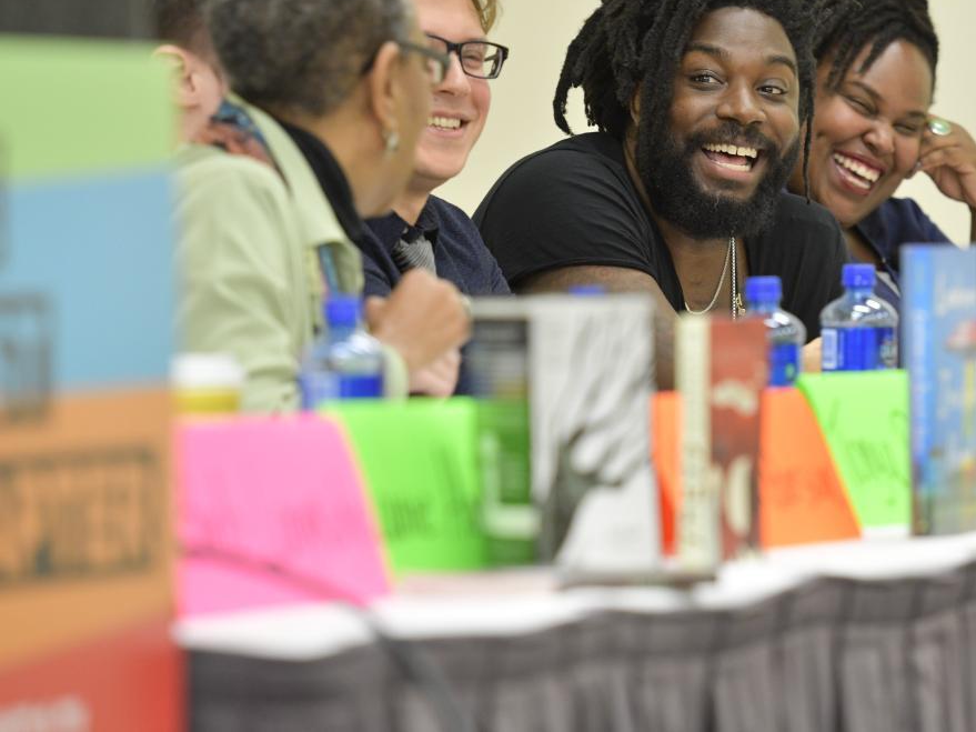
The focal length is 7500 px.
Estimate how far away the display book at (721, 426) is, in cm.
585.8
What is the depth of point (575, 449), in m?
5.826
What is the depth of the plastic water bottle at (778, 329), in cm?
626.4
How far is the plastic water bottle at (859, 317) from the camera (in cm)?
646.1
